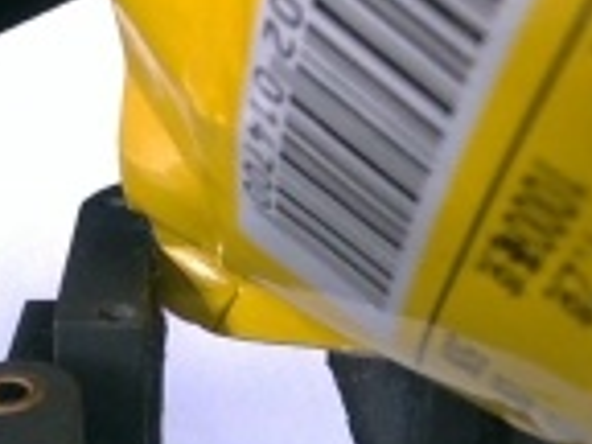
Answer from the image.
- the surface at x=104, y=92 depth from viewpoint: 33.3 cm
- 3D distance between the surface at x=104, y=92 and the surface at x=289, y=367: 14.2 cm
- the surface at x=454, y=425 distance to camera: 8.4 cm
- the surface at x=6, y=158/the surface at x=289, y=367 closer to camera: the surface at x=289, y=367
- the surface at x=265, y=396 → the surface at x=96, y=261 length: 16.0 cm
